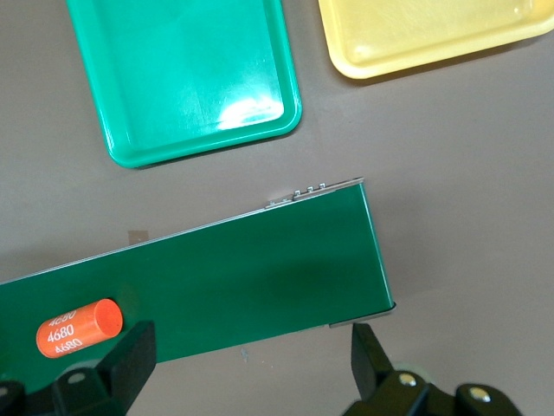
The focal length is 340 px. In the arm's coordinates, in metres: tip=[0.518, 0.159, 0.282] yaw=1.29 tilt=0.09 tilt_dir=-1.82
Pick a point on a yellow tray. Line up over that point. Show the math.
Yellow tray: at (376, 36)
Spot straight below the gripper: (285, 239)
Error right in the picture ≈ 0.108 m
Error up in the picture ≈ 0.237 m
Picture right, in the arm's axes = (cos(yaw), sin(yaw)) = (cos(1.29), sin(1.29)) = (0.277, 0.961)
Picture up, in the arm's axes = (-sin(yaw), cos(yaw)) = (-0.961, 0.277)
Move = error right × picture right + error up × picture up = 0.108 × (0.277, 0.961) + 0.237 × (-0.961, 0.277) = (-0.198, 0.169) m
Goal = tip + move = (0.518, 0.159) + (-0.198, 0.169) = (0.320, 0.328) m
Length of the move = √((-0.198)² + 0.169²) = 0.260 m
Lined up already (within 0.02 m)? 0.260 ≥ 0.02, so no
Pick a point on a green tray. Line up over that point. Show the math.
Green tray: at (193, 77)
Spot straight below the gripper: (285, 239)
Error right in the picture ≈ -0.121 m
Error up in the picture ≈ 0.197 m
Picture right, in the arm's axes = (cos(yaw), sin(yaw)) = (cos(1.29), sin(1.29)) = (0.277, 0.961)
Picture up, in the arm's axes = (-sin(yaw), cos(yaw)) = (-0.961, 0.277)
Move = error right × picture right + error up × picture up = -0.121 × (0.277, 0.961) + 0.197 × (-0.961, 0.277) = (-0.223, -0.062) m
Goal = tip + move = (0.518, 0.159) + (-0.223, -0.062) = (0.295, 0.097) m
Length of the move = √((-0.223)² + (-0.062)²) = 0.231 m
Lined up already (within 0.02 m)? 0.231 ≥ 0.02, so no
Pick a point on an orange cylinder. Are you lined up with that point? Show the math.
Orange cylinder: at (95, 322)
Spot straight below the gripper: (285, 239)
Error right in the picture ≈ -0.216 m
Error up in the picture ≈ -0.092 m
Picture right, in the arm's axes = (cos(yaw), sin(yaw)) = (cos(1.29), sin(1.29)) = (0.277, 0.961)
Picture up, in the arm's axes = (-sin(yaw), cos(yaw)) = (-0.961, 0.277)
Move = error right × picture right + error up × picture up = -0.216 × (0.277, 0.961) + (-0.092) × (-0.961, 0.277) = (0.029, -0.233) m
Goal = tip + move = (0.518, 0.159) + (0.029, -0.233) = (0.547, -0.074) m
Length of the move = √(0.029² + (-0.233)²) = 0.235 m
Lined up (within 0.02 m)? 0.235 ≥ 0.02, so no
